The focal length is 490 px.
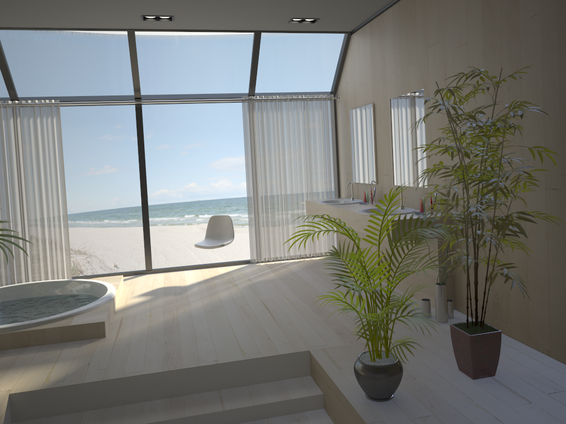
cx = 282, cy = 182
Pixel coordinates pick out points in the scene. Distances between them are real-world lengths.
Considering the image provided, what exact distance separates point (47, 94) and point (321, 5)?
12.3m

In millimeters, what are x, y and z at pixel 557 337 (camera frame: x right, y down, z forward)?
(1644, 927, 2926)

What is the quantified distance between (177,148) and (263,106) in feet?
34.2

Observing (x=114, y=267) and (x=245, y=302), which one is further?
(x=114, y=267)

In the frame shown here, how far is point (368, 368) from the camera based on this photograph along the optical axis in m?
2.52

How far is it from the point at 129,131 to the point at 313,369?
13675 millimetres

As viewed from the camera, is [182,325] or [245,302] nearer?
[182,325]

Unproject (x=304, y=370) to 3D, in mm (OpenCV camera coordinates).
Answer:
(146, 1262, 3280)

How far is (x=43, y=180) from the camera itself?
218 inches

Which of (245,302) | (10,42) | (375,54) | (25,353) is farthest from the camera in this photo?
(10,42)

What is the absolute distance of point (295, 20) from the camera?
17.1ft

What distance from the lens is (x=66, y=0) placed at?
4.21m

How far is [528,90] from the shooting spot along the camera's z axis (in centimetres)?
304

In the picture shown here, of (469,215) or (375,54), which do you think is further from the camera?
(375,54)

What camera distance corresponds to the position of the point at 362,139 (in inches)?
219

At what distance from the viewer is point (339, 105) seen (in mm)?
6282

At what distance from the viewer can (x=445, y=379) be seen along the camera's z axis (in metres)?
2.77

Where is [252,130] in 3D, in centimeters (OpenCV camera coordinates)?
(-38, -65, 607)

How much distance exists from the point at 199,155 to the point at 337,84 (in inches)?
412

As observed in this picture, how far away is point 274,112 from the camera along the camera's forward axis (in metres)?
6.11

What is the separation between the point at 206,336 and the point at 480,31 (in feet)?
9.74

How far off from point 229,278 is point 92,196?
1110 centimetres

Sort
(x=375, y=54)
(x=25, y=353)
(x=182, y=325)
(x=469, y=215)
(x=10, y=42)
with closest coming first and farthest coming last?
(x=469, y=215) → (x=25, y=353) → (x=182, y=325) → (x=375, y=54) → (x=10, y=42)
